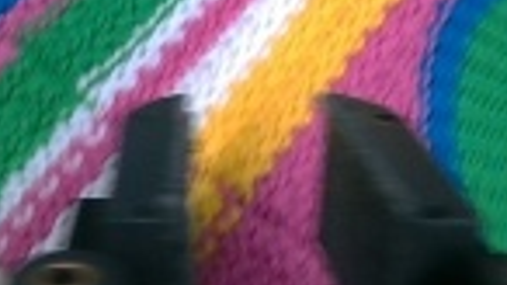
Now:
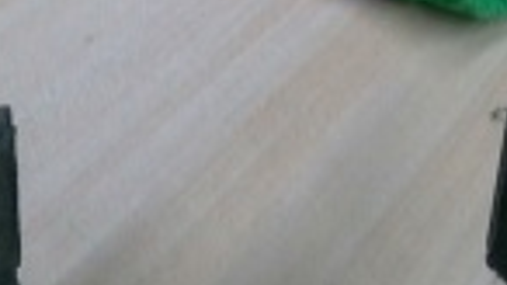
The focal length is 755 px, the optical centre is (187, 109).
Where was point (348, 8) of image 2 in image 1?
hidden
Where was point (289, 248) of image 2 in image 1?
out of view
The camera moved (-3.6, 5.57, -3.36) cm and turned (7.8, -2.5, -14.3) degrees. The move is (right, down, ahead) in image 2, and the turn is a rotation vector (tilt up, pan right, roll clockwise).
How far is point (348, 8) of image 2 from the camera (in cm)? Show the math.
Same point in image 1: hidden, so can't triangulate
Depth: about 16.1 cm
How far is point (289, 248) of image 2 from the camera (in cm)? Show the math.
Same point in image 1: out of view, so can't triangulate
Depth: about 13.3 cm
